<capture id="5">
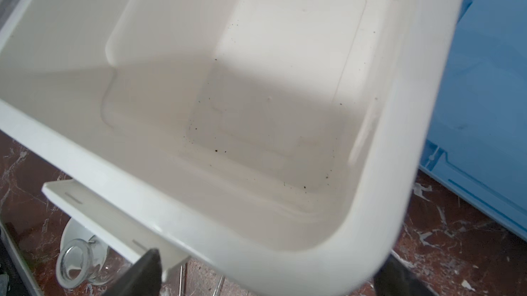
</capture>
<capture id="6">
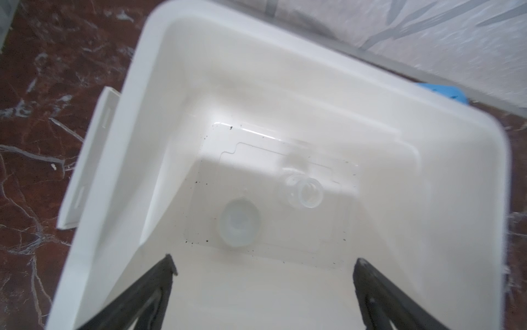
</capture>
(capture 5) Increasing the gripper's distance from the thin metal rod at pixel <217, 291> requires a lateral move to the right.
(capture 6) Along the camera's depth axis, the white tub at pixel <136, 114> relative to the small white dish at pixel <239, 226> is closer.
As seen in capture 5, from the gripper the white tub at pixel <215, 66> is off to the left.
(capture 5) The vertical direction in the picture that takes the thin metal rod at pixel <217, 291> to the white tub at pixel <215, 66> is up.
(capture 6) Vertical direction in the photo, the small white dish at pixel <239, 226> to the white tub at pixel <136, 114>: up.
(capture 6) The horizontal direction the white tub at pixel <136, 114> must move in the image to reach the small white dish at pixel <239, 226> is right.
